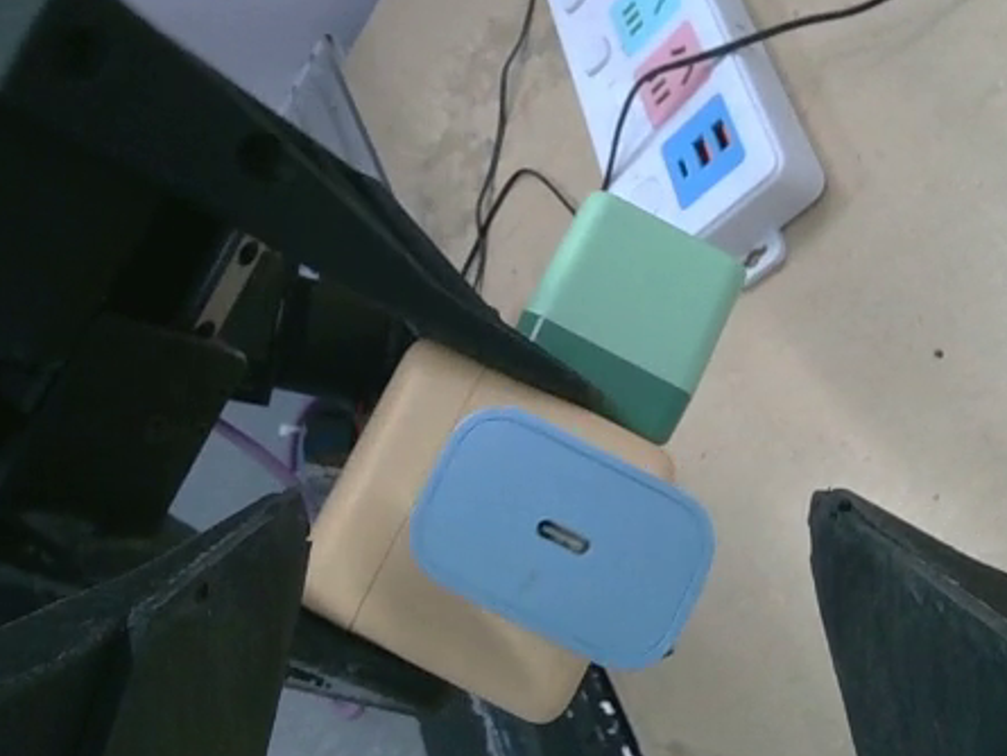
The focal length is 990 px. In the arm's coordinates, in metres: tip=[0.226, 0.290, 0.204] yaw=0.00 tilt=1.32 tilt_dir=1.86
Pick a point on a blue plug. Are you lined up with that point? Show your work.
Blue plug: pixel (562, 537)
Where the gripper would land if lowered straight down: (560, 475)
Gap right in the picture ≈ 0.002 m
Gap up in the picture ≈ -0.009 m
Picture right, in the arm's axes = (cos(yaw), sin(yaw)) = (cos(0.00), sin(0.00)) = (1.000, 0.000)
Picture up, in the arm's axes = (-sin(yaw), cos(yaw)) = (0.000, 1.000)
Move = gap right × picture right + gap up × picture up = 0.002 × (1.000, 0.000) + (-0.009) × (0.000, 1.000) = (0.002, -0.009) m
Target = tip + move = (0.226, 0.290) + (0.002, -0.009) = (0.228, 0.281) m
Length of the move = √(0.002² + (-0.009)²) = 0.009 m
Lined up (within 0.02 m)? 0.009 < 0.02, so yes
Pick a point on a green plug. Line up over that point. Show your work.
Green plug: pixel (632, 304)
Where the gripper would land if lowered straight down: (560, 475)
Gap right in the picture ≈ -0.026 m, after correcting for the viewing angle (in raw pixels, the point is right of the landing spot)
Gap up in the picture ≈ 0.047 m
Picture right, in the arm's axes = (cos(yaw), sin(yaw)) = (cos(0.00), sin(0.00)) = (1.000, 0.000)
Picture up, in the arm's axes = (-sin(yaw), cos(yaw)) = (0.000, 1.000)
Move = gap right × picture right + gap up × picture up = -0.026 × (1.000, 0.000) + 0.047 × (0.000, 1.000) = (-0.026, 0.047) m
Target = tip + move = (0.226, 0.290) + (-0.026, 0.047) = (0.200, 0.337) m
Length of the move = √((-0.026)² + 0.047²) = 0.054 m
Lined up already (within 0.02 m)? 0.054 ≥ 0.02, so no
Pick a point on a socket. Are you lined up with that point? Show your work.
Socket: pixel (376, 523)
Where the gripper would land if lowered straight down: (560, 475)
Gap right in the picture ≈ -0.046 m
Gap up in the picture ≈ -0.002 m
Picture right, in the arm's axes = (cos(yaw), sin(yaw)) = (cos(0.00), sin(0.00)) = (1.000, 0.000)
Picture up, in the arm's axes = (-sin(yaw), cos(yaw)) = (0.000, 1.000)
Move = gap right × picture right + gap up × picture up = -0.046 × (1.000, 0.000) + (-0.002) × (0.000, 1.000) = (-0.046, -0.002) m
Target = tip + move = (0.226, 0.290) + (-0.046, -0.002) = (0.180, 0.288) m
Length of the move = √((-0.046)² + (-0.002)²) = 0.046 m
Lined up (within 0.02 m)? 0.046 ≥ 0.02, so no
